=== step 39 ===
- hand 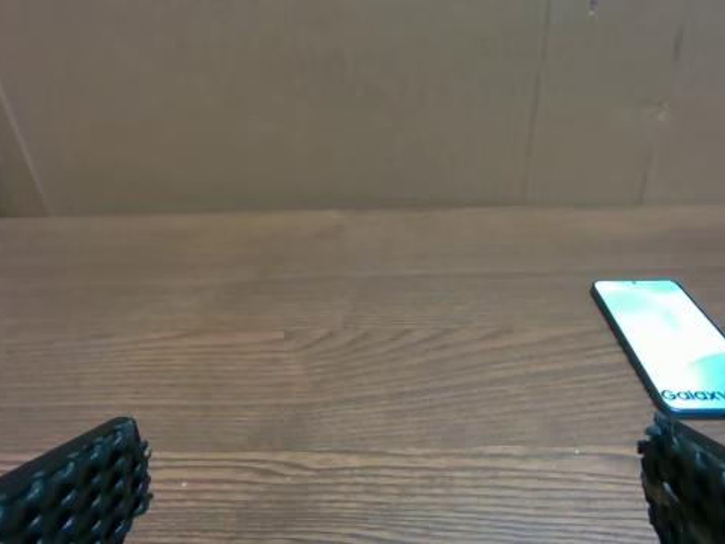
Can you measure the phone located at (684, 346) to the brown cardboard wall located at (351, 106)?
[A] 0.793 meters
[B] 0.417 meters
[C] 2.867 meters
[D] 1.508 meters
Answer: [B]
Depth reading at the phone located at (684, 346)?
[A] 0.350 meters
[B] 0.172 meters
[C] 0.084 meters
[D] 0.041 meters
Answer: [A]
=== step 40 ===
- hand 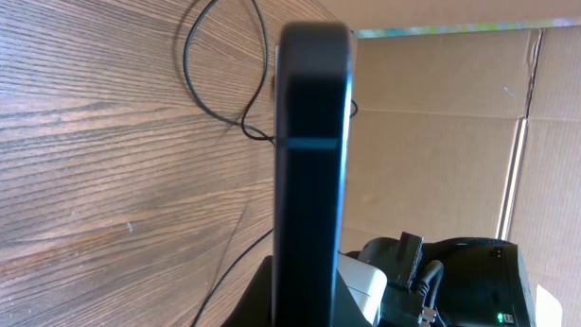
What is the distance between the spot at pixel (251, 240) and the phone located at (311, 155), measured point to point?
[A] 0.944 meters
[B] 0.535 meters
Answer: [B]
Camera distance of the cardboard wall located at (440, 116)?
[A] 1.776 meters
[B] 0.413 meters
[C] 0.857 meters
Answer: [C]
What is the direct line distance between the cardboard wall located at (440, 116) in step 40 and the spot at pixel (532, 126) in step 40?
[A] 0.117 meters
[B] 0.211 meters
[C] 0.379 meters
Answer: [B]
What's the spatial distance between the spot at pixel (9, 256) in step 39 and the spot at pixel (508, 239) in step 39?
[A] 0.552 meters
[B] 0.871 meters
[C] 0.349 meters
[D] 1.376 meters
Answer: [A]
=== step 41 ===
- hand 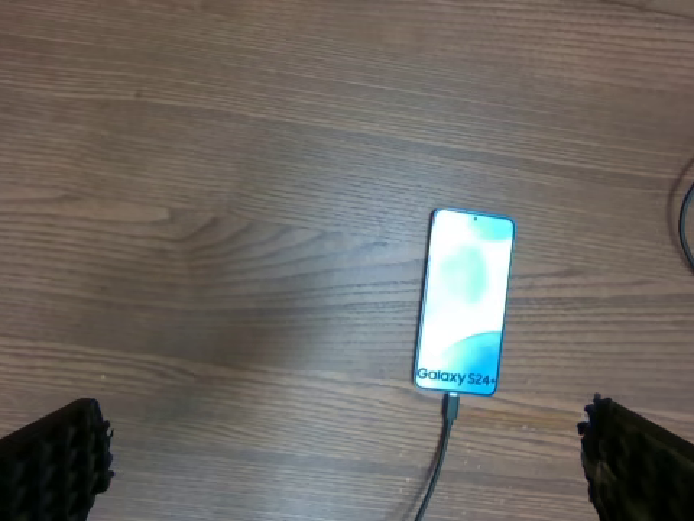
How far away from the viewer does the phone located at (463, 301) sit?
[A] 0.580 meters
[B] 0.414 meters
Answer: [B]
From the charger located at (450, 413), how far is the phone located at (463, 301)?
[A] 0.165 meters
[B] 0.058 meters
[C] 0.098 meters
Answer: [C]
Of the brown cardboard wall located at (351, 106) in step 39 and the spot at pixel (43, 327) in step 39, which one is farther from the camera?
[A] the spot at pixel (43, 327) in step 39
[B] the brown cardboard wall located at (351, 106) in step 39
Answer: [B]
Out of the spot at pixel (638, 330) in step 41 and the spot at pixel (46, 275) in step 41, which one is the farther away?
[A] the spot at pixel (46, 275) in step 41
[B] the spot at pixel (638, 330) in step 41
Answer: [B]
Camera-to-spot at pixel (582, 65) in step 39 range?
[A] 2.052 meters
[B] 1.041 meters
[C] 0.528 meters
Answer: [C]
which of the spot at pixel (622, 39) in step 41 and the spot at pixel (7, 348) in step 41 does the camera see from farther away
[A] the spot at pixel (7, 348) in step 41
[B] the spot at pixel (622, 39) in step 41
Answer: [B]
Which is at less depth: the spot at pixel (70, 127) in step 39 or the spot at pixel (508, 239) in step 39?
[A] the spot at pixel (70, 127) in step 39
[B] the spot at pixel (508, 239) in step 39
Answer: [B]
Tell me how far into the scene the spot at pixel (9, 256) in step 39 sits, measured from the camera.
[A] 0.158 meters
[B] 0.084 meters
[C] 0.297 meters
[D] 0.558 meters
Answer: [D]
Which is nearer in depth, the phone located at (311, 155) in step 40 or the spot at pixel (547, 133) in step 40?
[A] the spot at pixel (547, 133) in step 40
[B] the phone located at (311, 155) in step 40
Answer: [B]
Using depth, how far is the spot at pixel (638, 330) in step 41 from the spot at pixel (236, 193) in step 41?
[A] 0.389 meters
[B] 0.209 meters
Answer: [A]
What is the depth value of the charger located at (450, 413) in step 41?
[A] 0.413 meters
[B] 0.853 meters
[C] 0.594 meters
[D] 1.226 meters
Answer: [A]
